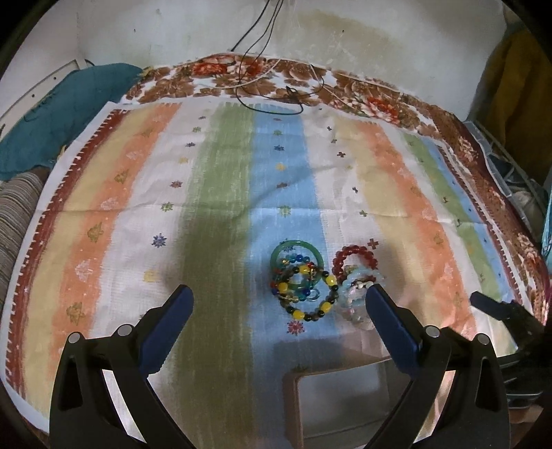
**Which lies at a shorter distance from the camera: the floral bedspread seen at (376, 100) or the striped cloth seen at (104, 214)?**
The striped cloth

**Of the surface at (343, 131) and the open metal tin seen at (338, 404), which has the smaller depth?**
The open metal tin seen at (338, 404)

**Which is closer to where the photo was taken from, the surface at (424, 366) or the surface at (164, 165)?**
The surface at (424, 366)

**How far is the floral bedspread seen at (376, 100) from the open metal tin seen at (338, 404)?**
0.93 m

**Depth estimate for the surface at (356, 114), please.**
0.62 m

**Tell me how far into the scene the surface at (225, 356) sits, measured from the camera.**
0.20 m

